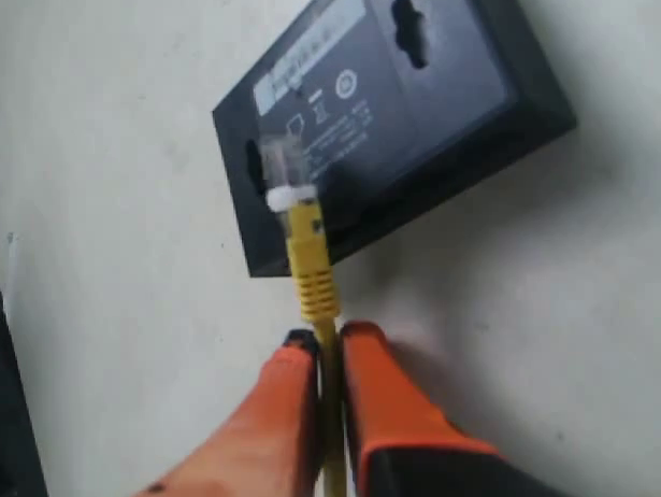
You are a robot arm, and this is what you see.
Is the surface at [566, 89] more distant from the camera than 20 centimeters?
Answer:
no
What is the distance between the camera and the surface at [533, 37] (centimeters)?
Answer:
10.7 centimeters
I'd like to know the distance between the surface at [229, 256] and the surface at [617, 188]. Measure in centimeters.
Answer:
13.0 centimeters
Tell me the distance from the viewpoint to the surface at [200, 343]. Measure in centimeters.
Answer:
20.5 centimeters
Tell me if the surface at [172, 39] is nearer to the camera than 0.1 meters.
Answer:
no
